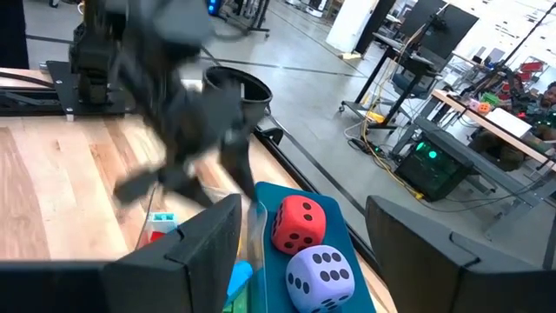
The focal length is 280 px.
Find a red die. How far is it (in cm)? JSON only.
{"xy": [300, 220], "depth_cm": 48.8}
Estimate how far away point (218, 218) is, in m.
0.082
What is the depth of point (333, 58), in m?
5.779
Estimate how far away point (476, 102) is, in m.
2.532
